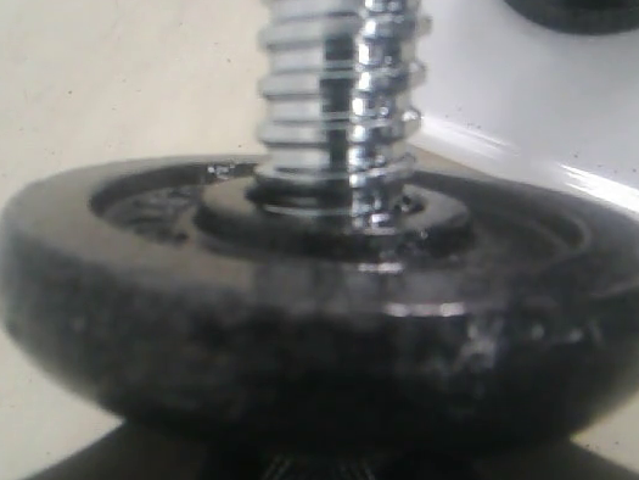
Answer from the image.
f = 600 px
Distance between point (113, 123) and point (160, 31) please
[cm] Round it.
6 centimeters
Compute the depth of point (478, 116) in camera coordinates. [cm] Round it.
27 centimeters
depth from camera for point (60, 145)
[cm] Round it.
32 centimeters
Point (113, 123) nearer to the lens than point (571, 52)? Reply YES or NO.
NO
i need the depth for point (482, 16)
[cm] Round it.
28 centimeters
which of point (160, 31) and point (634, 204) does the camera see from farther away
point (160, 31)
